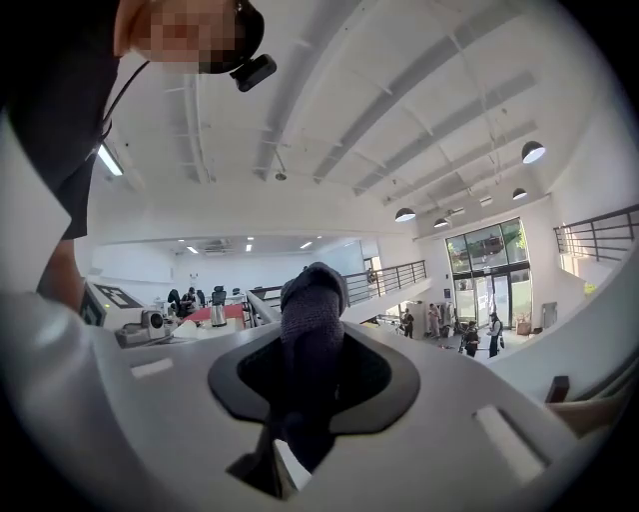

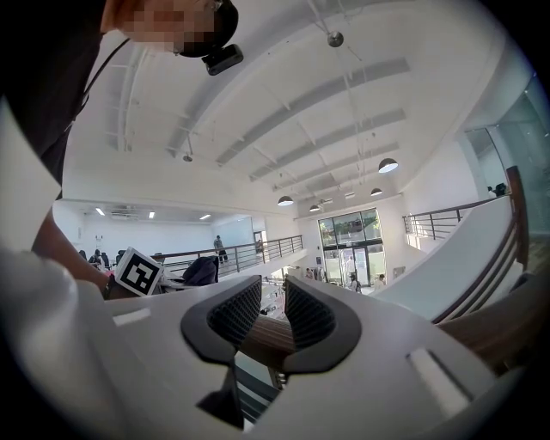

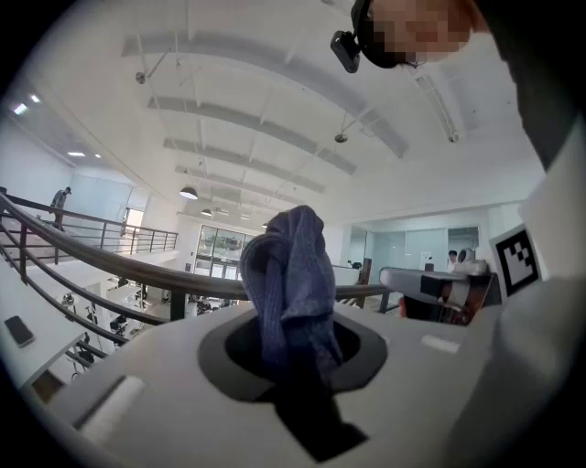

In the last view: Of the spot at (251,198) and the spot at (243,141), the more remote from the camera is the spot at (251,198).
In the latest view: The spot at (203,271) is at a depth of 21 ft.
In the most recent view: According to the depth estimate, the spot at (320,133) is 8 ft from the camera.
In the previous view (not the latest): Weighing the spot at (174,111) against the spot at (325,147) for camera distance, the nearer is the spot at (174,111).
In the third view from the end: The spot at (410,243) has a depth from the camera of 20 ft.
